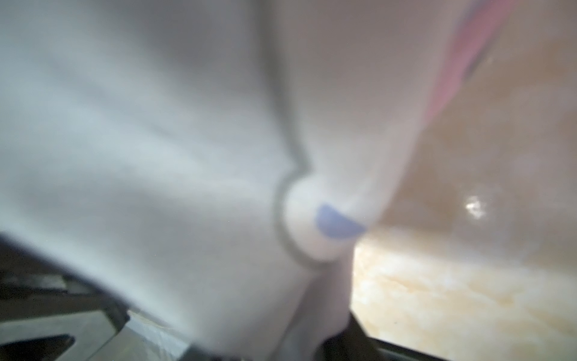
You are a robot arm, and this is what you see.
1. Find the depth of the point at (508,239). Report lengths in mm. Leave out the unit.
95
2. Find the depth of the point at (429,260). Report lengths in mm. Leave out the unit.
114
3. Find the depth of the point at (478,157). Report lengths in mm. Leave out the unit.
93
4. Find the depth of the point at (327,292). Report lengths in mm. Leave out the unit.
79
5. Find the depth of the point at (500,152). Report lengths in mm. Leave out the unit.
90
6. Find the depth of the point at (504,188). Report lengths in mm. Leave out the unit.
92
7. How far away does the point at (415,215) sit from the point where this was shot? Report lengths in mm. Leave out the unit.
112
